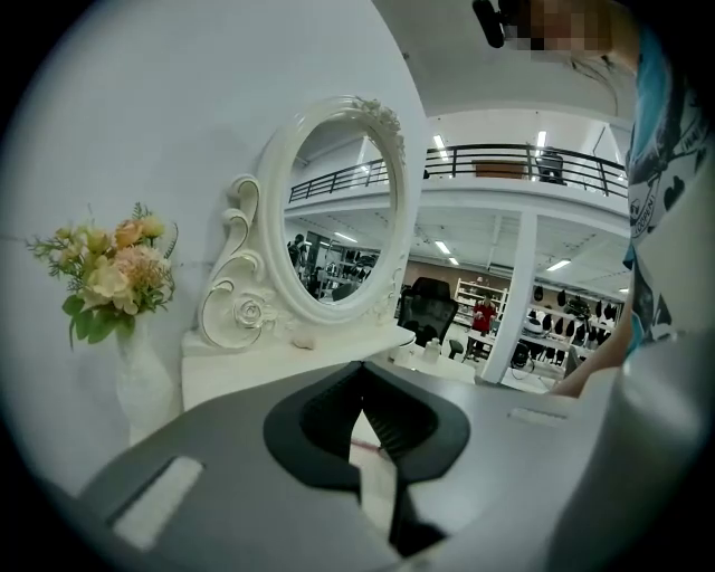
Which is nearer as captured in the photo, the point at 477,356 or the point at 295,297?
the point at 295,297

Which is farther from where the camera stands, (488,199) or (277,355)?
(488,199)

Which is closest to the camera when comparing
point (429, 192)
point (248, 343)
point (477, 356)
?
point (248, 343)

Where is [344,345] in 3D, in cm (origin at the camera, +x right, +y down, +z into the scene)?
(-3.9, 17.6, 45.6)

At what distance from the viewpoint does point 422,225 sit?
387.3 centimetres

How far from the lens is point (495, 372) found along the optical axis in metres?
1.838

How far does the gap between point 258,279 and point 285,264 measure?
5.9cm

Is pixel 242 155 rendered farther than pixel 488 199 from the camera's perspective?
No

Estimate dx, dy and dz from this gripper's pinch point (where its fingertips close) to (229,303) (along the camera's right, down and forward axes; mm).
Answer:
(-233, -18, 142)

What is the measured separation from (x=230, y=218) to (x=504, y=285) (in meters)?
5.886

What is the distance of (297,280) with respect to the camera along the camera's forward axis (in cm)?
34.7

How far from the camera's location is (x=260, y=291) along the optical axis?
295 mm

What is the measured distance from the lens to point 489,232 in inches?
113.46

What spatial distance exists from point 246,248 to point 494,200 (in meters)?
2.839

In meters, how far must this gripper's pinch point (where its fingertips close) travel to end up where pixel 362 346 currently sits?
0.383

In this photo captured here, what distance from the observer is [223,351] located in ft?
0.838

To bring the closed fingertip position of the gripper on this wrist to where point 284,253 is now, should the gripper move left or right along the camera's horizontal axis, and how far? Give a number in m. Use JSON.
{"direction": "left", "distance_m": 0.151}

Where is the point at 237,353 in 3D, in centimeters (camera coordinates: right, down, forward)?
(-24.0, 14.0, 27.8)

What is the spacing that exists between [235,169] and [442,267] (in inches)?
230.05

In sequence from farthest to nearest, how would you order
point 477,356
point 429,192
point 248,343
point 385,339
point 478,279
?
point 478,279, point 477,356, point 429,192, point 385,339, point 248,343

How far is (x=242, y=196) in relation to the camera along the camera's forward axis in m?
0.229

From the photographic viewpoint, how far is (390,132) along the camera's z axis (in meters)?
0.441

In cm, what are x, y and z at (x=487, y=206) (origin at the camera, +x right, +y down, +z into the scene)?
(181.1, -108.5, 191.3)

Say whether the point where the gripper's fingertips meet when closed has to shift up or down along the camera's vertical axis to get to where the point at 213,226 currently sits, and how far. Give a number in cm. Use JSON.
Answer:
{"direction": "up", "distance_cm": 14.8}

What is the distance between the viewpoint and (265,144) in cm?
23.3

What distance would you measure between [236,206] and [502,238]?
4188 mm

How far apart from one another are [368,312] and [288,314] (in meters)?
0.305
